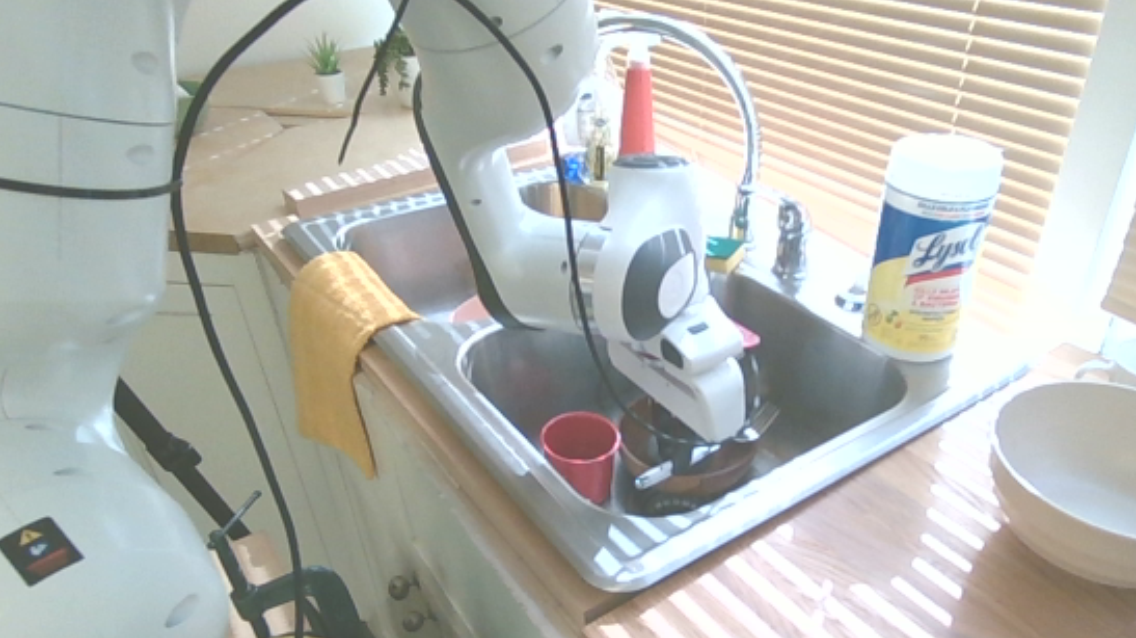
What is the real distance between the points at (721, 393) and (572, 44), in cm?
35.6
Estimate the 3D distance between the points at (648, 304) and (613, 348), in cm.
24.6
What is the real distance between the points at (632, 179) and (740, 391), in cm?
21.5
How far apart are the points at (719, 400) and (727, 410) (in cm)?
1.5
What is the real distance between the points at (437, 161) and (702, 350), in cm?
27.7
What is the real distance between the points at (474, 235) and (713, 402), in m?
0.26
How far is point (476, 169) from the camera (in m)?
0.58
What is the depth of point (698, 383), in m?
0.74
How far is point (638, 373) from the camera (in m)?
0.85
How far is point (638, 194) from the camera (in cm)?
66.8
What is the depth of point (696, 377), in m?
0.74
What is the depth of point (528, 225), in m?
0.68
